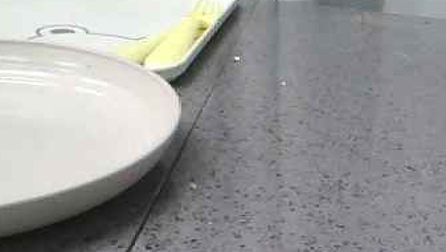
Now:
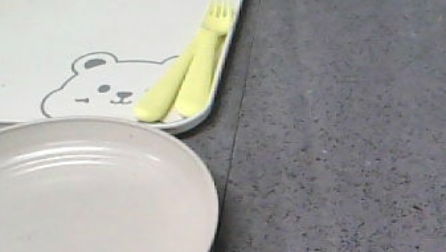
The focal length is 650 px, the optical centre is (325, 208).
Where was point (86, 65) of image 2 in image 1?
[53, 32]
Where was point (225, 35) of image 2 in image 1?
[208, 26]
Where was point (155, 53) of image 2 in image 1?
[130, 32]
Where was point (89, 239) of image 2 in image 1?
[15, 149]
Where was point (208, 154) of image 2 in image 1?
hidden
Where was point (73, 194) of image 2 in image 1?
[7, 113]
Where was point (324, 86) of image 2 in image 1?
[311, 76]
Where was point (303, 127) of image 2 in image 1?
[285, 100]
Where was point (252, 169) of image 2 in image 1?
[223, 121]
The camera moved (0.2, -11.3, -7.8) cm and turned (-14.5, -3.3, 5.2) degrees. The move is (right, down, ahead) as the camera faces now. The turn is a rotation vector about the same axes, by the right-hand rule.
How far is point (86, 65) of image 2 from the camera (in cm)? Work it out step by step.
In image 1: (53, 32)
Lens distortion: small
With the camera's turn undone = (53, 32) rotated by (14.5, 3.3, -5.2) degrees = (47, -128)
Disparity in y = -128 − 65 = -193 px
Pixels from centre = -128 − 208 = -336 px
Depth = (focal length × move down − pixels from centre × move ahead) ÷ disparity = (650 × (-11.3) − (-336) × (-7.8)) ÷ (-193) = (-7345 − 2620.8) ÷ (-193) = -9965.8 ÷ (-193) = 51.6 cm
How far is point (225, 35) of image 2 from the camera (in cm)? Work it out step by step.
In image 1: (208, 26)
Lens distortion: small
With the camera's turn undone = (208, 26) rotated by (14.5, 3.3, -5.2) degrees = (210, -155)
Disparity in y = -155 − 35 = -190 px
Pixels from centre = -155 − 208 = -363 px
Depth = (focal length × move down − pixels from centre × move ahead) ÷ disparity = (650 × (-11.3) − (-363) × (-7.8)) ÷ (-190) = (-7345 − 2831.4) ÷ (-190) = -10176.4 ÷ (-190) = 53.6 cm
